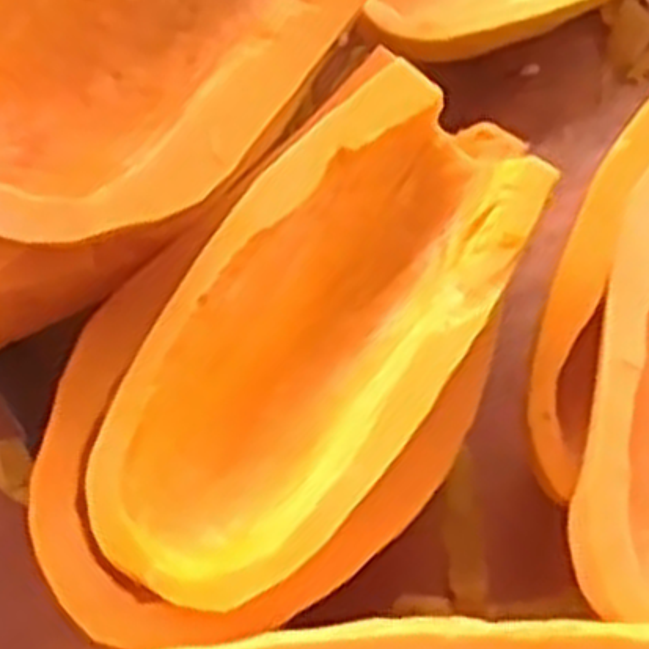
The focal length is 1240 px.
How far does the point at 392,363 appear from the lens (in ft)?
1.482

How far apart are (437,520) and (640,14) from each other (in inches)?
11.81

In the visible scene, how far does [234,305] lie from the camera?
453mm

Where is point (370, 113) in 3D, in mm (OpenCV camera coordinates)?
(17, -79, 464)

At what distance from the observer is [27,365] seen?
526 mm

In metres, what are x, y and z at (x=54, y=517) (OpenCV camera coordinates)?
(-0.094, 0.067, 0.429)

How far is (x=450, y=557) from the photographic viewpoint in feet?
1.718

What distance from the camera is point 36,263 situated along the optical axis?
44.5cm

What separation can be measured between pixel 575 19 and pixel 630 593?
32.2 centimetres

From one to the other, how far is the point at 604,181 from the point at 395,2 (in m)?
0.146

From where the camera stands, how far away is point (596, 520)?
0.448 m

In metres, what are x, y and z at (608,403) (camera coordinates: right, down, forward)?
(0.103, 0.028, 0.462)

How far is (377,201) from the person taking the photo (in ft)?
1.586

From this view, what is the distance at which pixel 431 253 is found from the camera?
48.2cm

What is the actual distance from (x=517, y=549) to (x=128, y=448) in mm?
192

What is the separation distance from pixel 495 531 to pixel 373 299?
4.73 inches

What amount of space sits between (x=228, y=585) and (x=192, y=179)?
0.140 metres

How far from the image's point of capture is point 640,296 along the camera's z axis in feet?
1.589
